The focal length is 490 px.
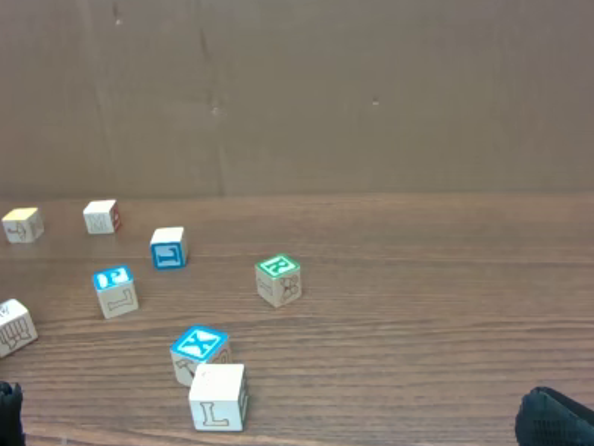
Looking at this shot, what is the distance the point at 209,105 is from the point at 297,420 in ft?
1.33

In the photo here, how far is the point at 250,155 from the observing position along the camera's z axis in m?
0.62

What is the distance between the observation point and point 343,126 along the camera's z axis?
592 millimetres

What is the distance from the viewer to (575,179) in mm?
593

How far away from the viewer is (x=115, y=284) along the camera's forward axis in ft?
1.34

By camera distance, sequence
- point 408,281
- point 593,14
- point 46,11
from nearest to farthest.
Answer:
point 408,281 → point 593,14 → point 46,11

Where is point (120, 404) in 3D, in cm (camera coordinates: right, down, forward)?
(-12.0, 12.3, 32.9)

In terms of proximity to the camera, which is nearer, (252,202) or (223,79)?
(223,79)

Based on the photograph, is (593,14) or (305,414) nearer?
(305,414)

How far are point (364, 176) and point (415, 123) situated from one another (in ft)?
0.29

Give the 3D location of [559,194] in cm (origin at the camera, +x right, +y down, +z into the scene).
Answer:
(31.0, -3.3, 58.7)

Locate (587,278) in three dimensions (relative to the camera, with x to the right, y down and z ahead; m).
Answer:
(0.253, 0.048, 0.433)

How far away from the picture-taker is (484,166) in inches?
23.47

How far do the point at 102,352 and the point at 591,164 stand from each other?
56.4 cm

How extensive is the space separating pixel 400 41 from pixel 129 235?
0.37 metres

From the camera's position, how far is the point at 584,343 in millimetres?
358

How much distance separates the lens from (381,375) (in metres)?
0.34

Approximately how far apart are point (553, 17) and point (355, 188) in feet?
0.92

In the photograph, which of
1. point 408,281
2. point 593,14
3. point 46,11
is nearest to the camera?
point 408,281

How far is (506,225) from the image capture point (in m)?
0.53

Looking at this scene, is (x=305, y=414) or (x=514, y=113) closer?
(x=305, y=414)

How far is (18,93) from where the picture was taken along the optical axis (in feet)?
2.03

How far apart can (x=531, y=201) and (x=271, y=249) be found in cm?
31.1
